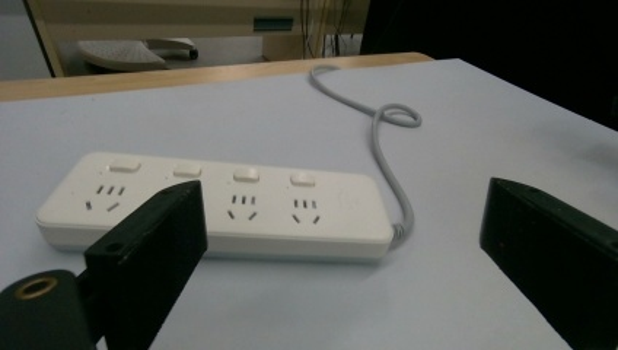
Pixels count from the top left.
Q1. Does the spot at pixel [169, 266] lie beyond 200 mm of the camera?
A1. No

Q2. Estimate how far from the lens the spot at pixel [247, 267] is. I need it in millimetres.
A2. 209 mm

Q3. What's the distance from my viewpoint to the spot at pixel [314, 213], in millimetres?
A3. 216 mm

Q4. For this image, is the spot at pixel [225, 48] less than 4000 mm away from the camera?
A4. Yes

